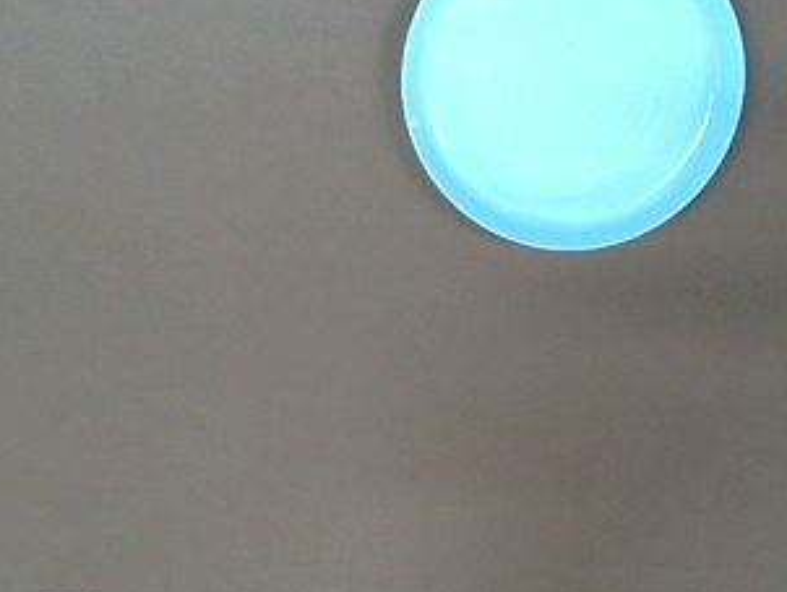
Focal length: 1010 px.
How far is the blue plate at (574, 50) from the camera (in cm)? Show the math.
Real size ≈ 18.5 cm
Edge pixels: (402, 76), (744, 76)
Size in pixels = 744 - 402 = 342 px
Distance = focal length · real size / size in pixels = 1010 · 18.5 / 342 = 54.6 cm
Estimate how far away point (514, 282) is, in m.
0.597
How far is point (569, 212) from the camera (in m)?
0.576
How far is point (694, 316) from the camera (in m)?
0.598
